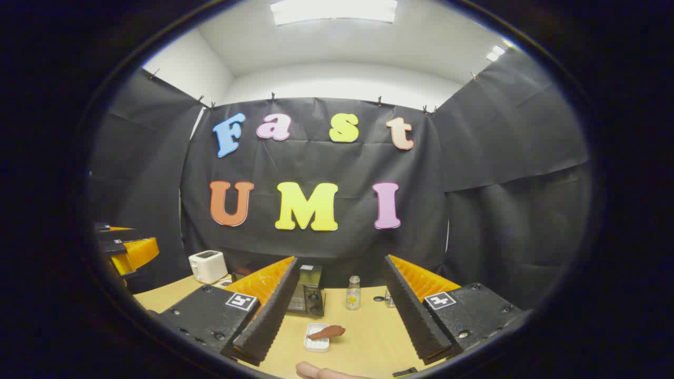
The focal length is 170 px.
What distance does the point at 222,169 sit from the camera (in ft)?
2.847

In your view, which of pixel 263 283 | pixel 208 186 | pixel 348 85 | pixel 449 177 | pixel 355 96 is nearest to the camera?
pixel 263 283

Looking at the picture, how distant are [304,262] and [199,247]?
0.688 meters

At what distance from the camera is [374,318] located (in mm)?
483

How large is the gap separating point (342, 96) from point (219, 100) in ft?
5.131

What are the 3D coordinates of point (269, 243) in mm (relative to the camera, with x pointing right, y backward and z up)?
(-388, -871, -324)

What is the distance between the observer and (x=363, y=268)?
0.892 m

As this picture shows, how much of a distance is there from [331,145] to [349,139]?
127mm

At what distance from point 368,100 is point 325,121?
438 millimetres

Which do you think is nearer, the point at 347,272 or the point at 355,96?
the point at 347,272

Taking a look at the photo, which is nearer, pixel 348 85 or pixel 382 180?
pixel 382 180

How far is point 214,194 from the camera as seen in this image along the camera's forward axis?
828 millimetres

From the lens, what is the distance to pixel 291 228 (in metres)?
0.906

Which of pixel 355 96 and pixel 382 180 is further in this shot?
pixel 355 96

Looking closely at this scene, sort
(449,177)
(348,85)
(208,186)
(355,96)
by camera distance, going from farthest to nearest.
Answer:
(348,85) > (355,96) > (449,177) > (208,186)

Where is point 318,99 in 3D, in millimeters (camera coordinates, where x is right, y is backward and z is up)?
(-144, -1081, 788)

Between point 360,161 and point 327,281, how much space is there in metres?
0.846

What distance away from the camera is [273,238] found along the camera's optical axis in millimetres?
880

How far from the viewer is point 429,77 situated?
176.5cm

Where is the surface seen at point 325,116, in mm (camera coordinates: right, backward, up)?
(-90, -1063, 606)

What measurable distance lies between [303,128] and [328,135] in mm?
176

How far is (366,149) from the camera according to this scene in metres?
1.046

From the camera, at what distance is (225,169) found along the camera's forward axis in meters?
0.875
